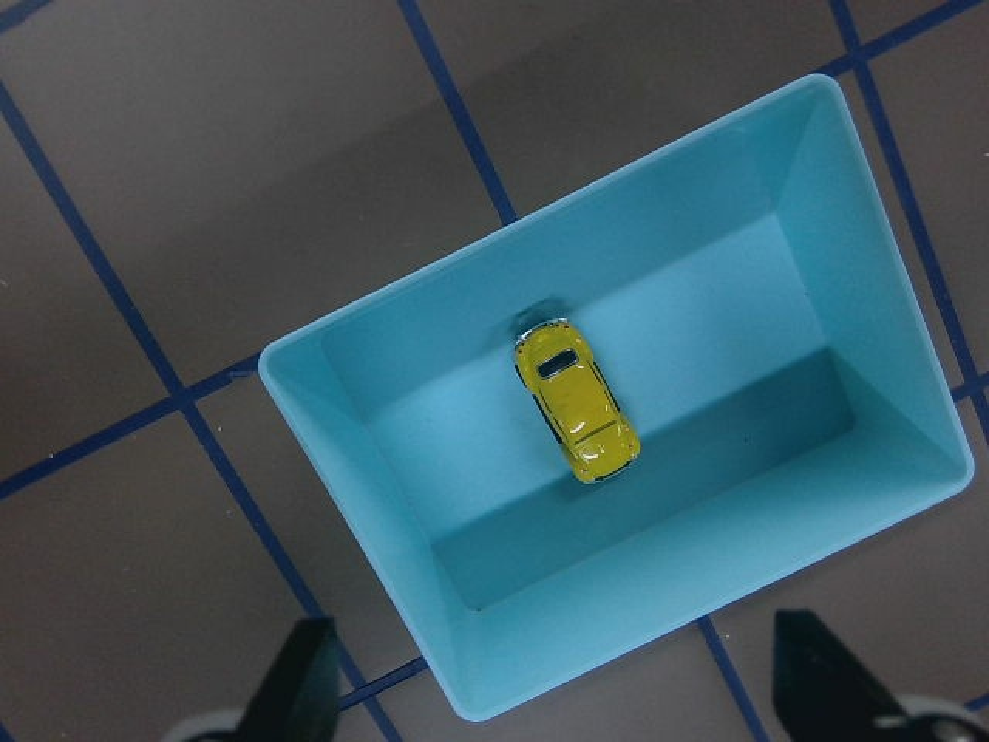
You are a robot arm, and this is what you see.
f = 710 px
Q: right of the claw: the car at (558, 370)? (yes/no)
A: Yes.
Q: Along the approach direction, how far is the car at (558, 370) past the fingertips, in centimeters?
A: 28.7 cm.
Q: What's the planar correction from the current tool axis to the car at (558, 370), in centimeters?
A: Right 2.4 cm, then up 3.2 cm.
